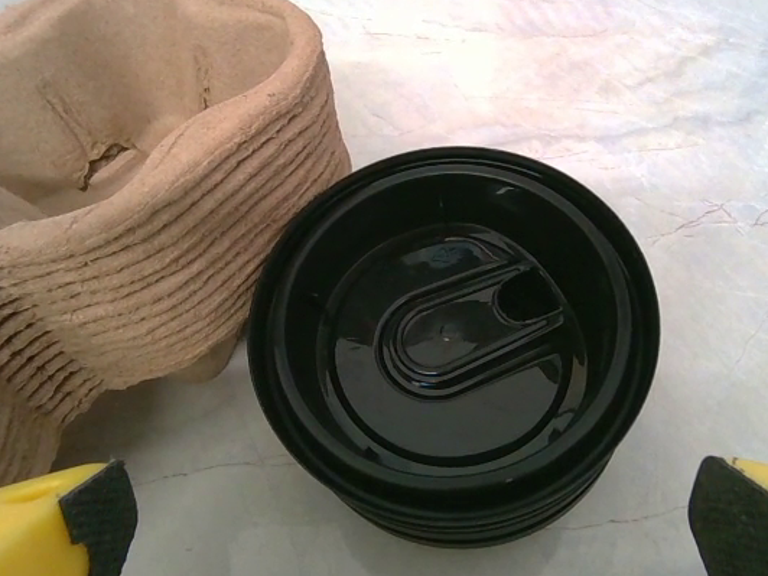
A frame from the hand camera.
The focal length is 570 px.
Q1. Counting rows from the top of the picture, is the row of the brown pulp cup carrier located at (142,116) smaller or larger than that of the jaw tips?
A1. Smaller

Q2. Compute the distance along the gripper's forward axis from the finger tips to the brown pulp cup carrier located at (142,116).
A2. Around 11.9 cm

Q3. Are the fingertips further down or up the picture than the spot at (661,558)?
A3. Up

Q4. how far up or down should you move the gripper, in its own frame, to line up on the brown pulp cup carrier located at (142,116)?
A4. 3.9 cm up

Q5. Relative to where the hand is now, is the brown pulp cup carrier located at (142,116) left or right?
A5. Left

